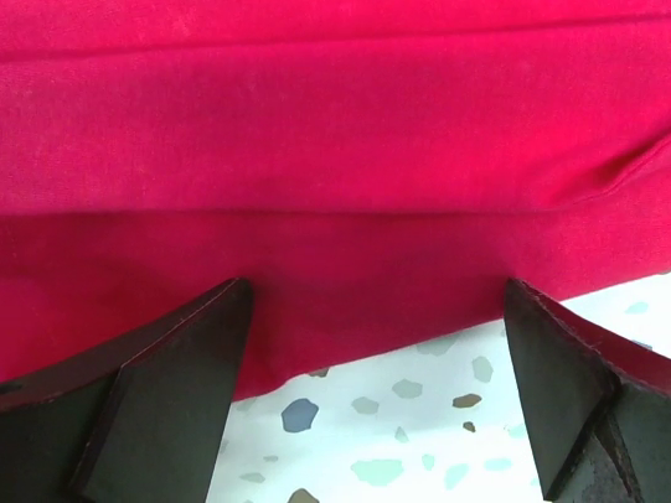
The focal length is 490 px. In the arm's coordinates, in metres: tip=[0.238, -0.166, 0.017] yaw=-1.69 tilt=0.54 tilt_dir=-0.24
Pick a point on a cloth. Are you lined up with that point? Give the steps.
Cloth: at (373, 113)
Where the gripper would land: (375, 285)
Error right in the image: about 0.000 m
Error up in the image: about 0.053 m
Image right, in the arm's axes = (cos(yaw), sin(yaw)) = (cos(-1.69), sin(-1.69)) = (-0.119, -0.993)
Image up, in the arm's axes = (-sin(yaw), cos(yaw)) = (0.993, -0.119)
Move = error right * image right + error up * image up = 0.000 * (-0.119, -0.993) + 0.053 * (0.993, -0.119) = (0.053, -0.006) m
Target = tip + move = (0.238, -0.166) + (0.053, -0.006) = (0.291, -0.172) m
Length of the move = sqrt(0.053^2 + (-0.006)^2) = 0.053 m
Lined up (within 0.02 m)? 0.053 >= 0.02, so no
